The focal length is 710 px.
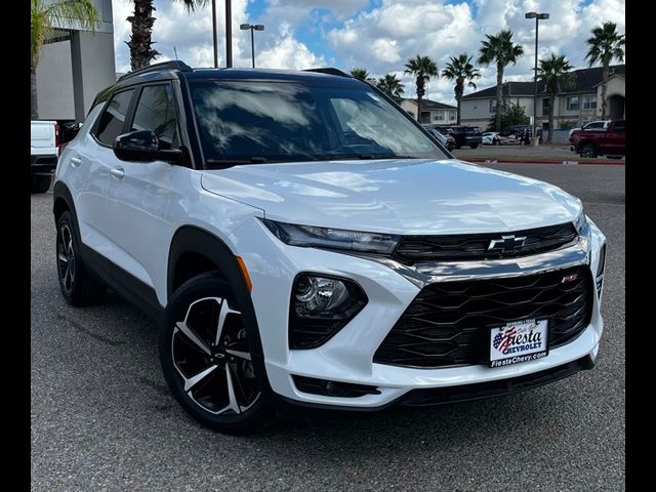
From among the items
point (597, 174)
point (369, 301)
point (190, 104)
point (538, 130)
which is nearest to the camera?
point (369, 301)

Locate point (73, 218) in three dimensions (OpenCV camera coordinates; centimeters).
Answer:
(-195, -21, 541)

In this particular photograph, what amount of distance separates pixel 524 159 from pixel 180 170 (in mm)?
24884

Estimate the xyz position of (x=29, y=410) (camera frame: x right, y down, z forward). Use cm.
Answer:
(-131, 72, 310)

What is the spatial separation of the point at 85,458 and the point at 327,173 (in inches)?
67.3

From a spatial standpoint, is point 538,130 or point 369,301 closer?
point 369,301

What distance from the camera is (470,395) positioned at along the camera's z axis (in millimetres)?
2867

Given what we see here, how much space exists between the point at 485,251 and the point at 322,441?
119 cm

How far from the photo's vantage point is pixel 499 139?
5594 centimetres

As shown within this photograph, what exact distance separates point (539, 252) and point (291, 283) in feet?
3.46

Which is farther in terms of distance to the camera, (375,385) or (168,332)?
(168,332)

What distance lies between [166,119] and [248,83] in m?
0.52

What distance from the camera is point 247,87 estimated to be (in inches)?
163

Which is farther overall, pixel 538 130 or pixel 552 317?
pixel 538 130

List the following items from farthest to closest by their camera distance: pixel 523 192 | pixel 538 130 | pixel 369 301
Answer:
pixel 538 130 > pixel 523 192 > pixel 369 301

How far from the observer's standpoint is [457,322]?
2801mm

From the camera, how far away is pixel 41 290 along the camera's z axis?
6.33m

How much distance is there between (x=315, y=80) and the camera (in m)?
4.48

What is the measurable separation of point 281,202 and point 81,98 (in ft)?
90.1

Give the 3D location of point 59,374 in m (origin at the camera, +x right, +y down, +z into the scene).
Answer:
(-1.60, 0.77, 4.23)

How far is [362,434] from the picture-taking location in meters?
3.36

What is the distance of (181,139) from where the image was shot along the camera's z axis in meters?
3.78

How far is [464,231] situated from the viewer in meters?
2.78
